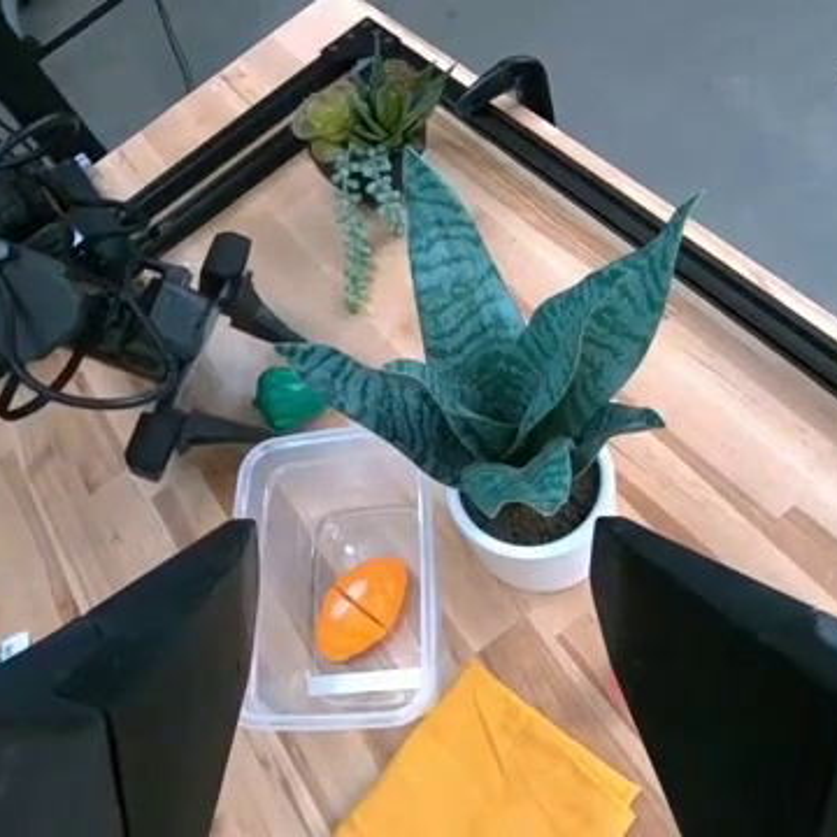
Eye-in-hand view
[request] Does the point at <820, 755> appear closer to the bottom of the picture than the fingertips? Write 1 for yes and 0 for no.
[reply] 1
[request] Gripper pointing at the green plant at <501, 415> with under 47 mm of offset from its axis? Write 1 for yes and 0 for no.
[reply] 0
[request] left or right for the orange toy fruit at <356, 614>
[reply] left
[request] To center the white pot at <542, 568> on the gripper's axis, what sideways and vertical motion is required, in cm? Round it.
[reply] right 9 cm, down 17 cm
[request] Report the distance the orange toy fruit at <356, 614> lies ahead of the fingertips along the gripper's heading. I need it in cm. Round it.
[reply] 30 cm
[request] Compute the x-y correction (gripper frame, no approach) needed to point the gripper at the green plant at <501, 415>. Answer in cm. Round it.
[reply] right 6 cm, down 8 cm
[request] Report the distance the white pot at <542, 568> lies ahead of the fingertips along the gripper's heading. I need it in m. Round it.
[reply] 0.27 m
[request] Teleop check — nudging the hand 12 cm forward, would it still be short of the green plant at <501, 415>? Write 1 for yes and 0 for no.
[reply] 1
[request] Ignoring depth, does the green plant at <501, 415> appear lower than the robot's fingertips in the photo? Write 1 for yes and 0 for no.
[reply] 0
